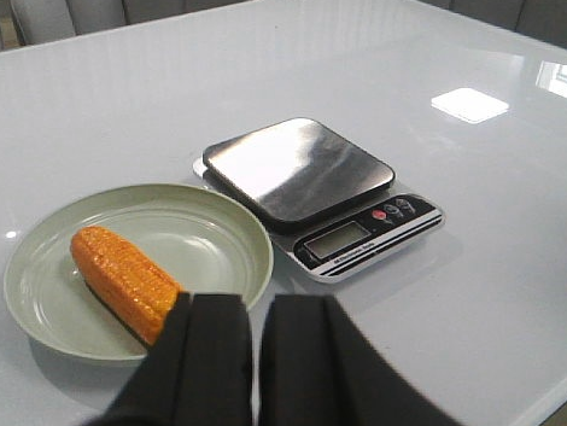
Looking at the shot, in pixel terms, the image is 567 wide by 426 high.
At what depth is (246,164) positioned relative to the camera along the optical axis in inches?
21.00

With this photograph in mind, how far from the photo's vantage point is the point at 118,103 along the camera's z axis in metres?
0.711

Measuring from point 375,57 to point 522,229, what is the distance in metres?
0.404

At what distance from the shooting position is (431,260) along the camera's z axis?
49.8 cm

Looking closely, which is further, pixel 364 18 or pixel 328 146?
pixel 364 18

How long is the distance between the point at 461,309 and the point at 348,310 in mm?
85

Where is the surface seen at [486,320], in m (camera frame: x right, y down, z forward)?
(0.149, 0.079, 0.446)

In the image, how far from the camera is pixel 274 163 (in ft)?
1.763

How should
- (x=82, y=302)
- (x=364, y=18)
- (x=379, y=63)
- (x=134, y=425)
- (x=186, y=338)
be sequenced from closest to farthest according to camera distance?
(x=134, y=425)
(x=186, y=338)
(x=82, y=302)
(x=379, y=63)
(x=364, y=18)

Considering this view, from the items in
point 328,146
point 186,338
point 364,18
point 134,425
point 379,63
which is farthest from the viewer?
point 364,18

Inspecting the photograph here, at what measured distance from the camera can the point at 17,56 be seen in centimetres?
82.1

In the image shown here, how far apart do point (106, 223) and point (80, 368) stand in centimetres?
14.2

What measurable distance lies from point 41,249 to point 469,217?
370 mm

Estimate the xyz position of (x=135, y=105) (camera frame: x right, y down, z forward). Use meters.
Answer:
(-0.180, -0.131, 0.710)

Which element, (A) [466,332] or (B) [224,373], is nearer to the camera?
(B) [224,373]

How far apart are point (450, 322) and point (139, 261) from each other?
0.230m

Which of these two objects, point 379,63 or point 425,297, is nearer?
point 425,297

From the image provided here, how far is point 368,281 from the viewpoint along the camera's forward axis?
1.551ft

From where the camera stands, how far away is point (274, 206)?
484 millimetres

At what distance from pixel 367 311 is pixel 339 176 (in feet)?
0.433

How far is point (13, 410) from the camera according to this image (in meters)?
0.367

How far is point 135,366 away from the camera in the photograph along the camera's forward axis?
0.384 m

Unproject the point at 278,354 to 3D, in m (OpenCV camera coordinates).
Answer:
(-0.001, 0.023, 0.095)
